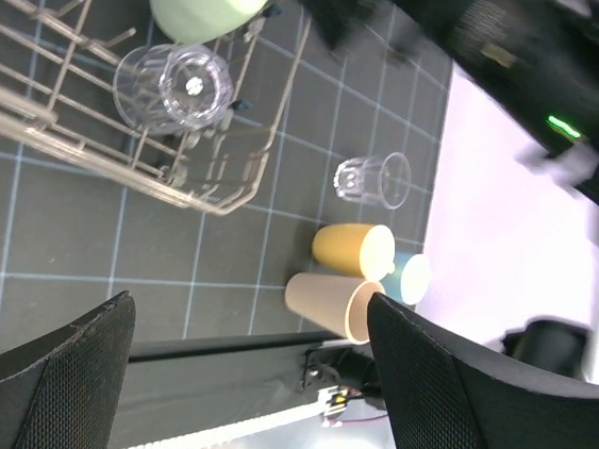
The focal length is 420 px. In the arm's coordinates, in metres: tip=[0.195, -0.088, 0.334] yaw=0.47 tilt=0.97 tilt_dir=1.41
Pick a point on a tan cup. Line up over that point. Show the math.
Tan cup: pixel (333, 301)
Going straight down, the gripper lands at: (28, 228)
Error right in the image ≈ 0.332 m
Error up in the image ≈ -0.111 m
Image right, in the arm's axes = (cos(yaw), sin(yaw)) = (cos(0.47), sin(0.47)) = (0.892, 0.453)
Image up, in the arm's axes = (-sin(yaw), cos(yaw)) = (-0.453, 0.892)
Move = error right · image right + error up · image up = 0.332 · (0.892, 0.453) + (-0.111) · (-0.453, 0.892) = (0.346, 0.051) m
New position = tip + move = (0.195, -0.088) + (0.346, 0.051) = (0.541, -0.037) m
Length of the move = √(0.346² + 0.051²) = 0.350 m
Already lined up (within 0.02 m)? 0.350 ≥ 0.02, so no
